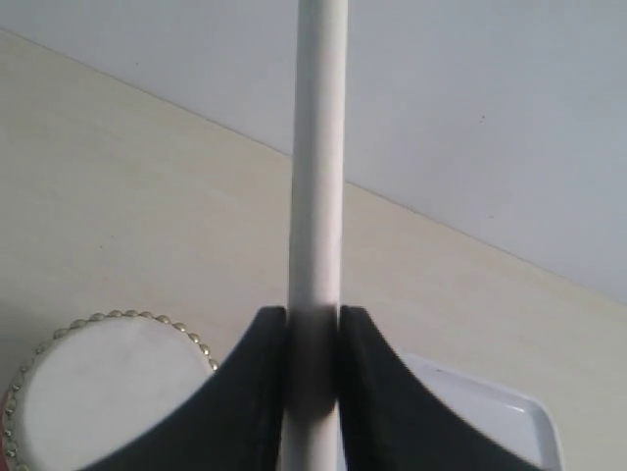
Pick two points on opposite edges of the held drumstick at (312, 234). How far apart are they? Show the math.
Real span ≈ 1.2 cm
Opposite edges: (290, 234), (341, 236)
Apparent span = sqrt((341 - 290)^2 + (236 - 234)^2) = 51 px
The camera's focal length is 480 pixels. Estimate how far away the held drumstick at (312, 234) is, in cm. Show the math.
Depth = focal length * real span / apparent span = 480 * 1.2 / 51 = 11.3 cm
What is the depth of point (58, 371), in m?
0.29
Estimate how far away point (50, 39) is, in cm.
62.7
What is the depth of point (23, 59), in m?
0.62
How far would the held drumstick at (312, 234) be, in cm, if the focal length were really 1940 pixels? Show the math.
Depth = focal length * real span / apparent span = 1940 * 1.2 / 51 = 45.6 cm
